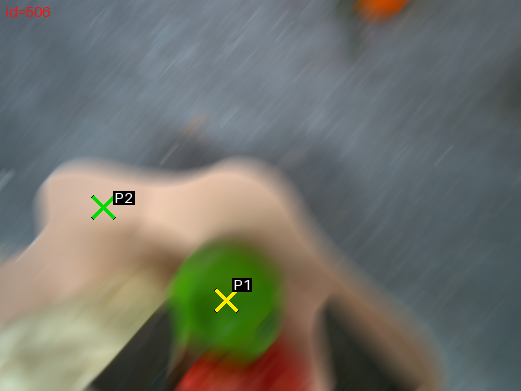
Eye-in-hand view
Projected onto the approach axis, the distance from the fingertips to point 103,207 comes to 5 centimeters.
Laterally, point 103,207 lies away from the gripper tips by 8 centimeters to the left.
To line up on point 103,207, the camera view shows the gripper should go up.
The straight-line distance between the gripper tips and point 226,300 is 1 centimeter.
